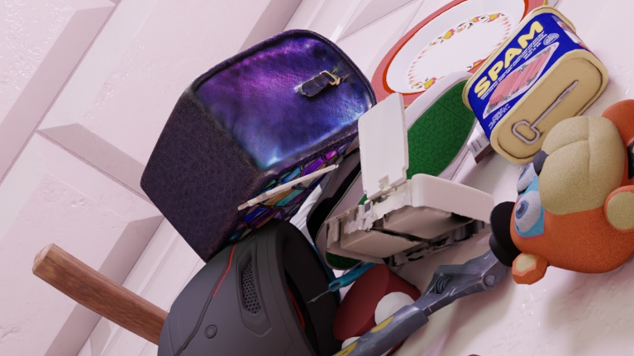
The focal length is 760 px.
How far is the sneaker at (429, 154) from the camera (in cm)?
76.8
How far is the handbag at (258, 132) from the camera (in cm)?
79.1
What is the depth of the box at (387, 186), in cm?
67.0
